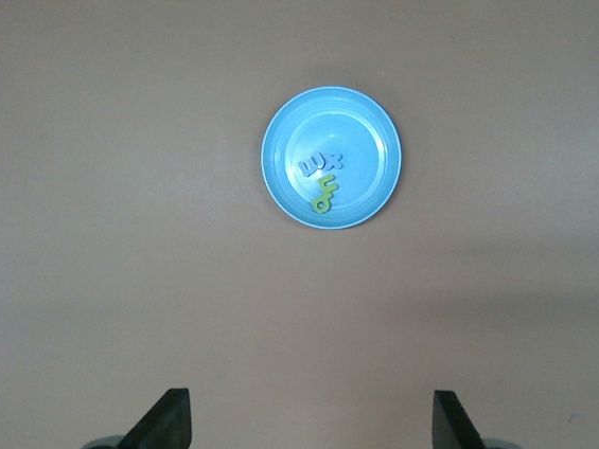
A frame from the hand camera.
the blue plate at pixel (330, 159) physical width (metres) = 0.20
